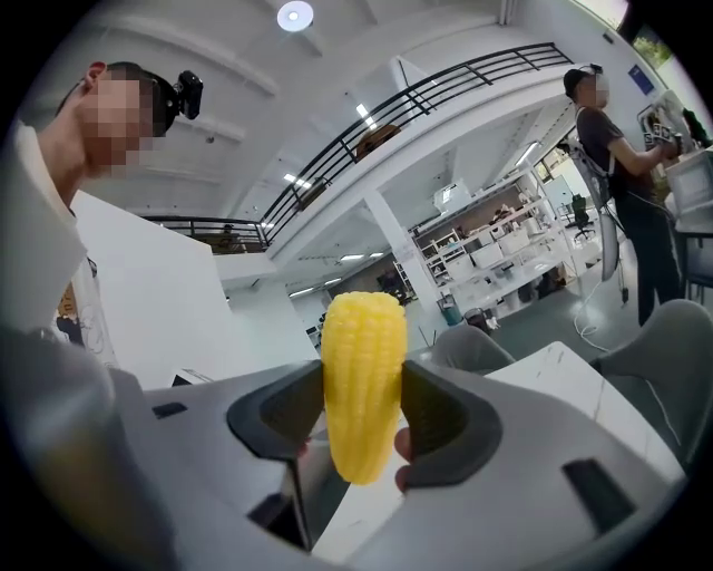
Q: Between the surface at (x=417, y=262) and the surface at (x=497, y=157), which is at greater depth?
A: surface at (x=497, y=157)
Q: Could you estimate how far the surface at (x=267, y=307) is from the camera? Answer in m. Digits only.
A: 4.19
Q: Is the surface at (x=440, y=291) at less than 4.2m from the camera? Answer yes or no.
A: yes
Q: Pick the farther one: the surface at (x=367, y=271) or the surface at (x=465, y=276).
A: surface at (x=367, y=271)
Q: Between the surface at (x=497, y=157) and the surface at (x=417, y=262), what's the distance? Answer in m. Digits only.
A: 3.98
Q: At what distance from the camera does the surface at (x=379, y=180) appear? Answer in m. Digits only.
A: 2.11
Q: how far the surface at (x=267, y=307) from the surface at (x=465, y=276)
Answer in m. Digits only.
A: 4.50
